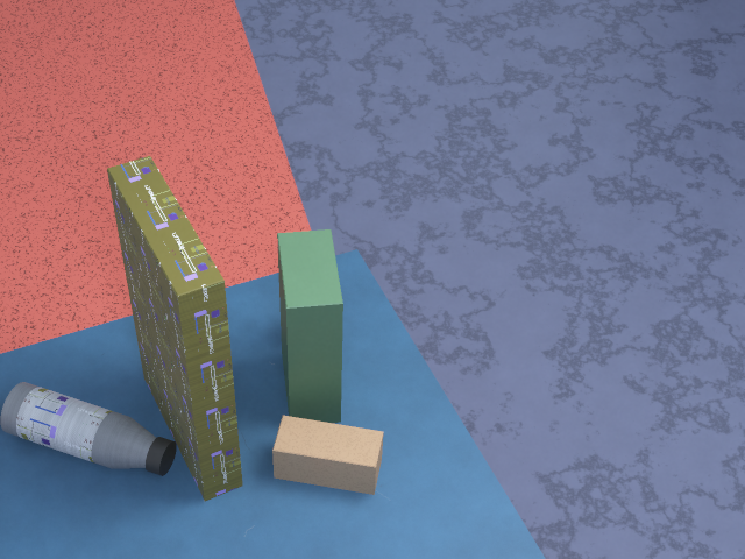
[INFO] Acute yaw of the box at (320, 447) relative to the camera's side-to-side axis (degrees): 10
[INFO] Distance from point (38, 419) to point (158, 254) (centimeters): 24
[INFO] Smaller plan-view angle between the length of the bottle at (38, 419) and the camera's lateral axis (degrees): 20
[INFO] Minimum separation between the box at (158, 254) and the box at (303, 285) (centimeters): 6
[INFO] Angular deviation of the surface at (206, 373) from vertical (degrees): 0
